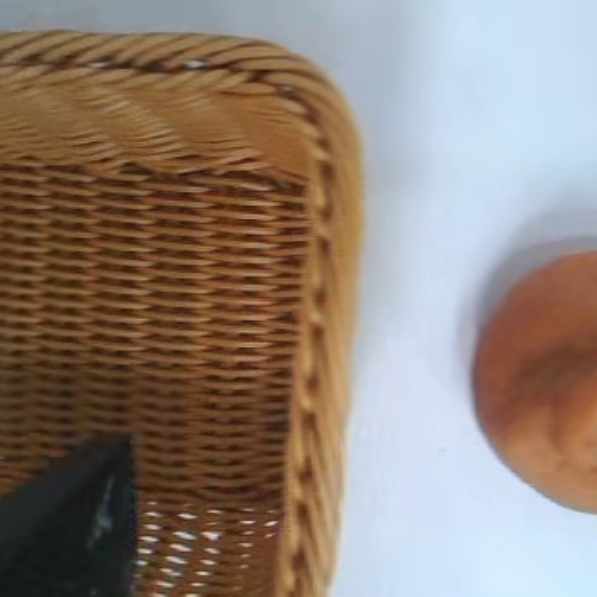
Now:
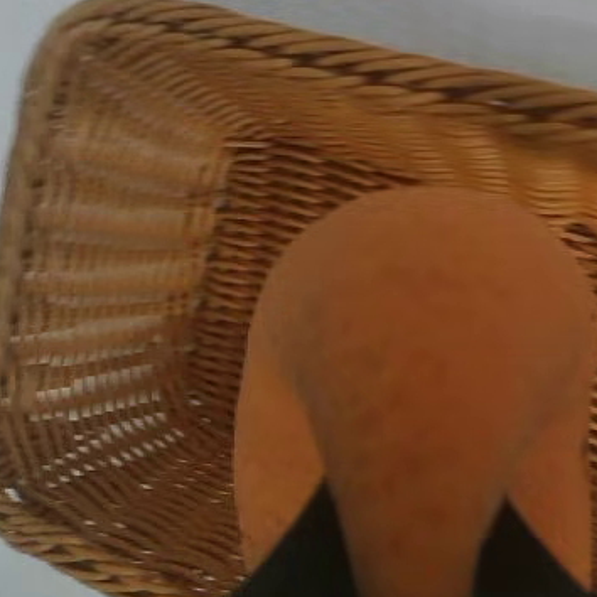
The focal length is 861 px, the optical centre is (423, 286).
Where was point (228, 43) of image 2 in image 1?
out of view
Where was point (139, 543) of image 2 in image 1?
out of view
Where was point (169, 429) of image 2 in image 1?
out of view
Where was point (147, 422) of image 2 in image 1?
out of view
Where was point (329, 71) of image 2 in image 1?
out of view
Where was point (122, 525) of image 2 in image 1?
out of view
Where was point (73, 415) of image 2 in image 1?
out of view
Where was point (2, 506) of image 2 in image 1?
out of view
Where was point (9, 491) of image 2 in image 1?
out of view
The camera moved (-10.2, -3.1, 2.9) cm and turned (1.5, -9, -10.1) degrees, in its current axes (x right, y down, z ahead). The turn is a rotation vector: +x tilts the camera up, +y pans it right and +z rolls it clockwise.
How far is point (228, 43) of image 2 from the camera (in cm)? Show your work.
In image 1: out of view, so can't triangulate
Depth ≈ 25.6 cm
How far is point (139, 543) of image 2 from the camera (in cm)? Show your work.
In image 1: out of view, so can't triangulate
Depth ≈ 28.6 cm
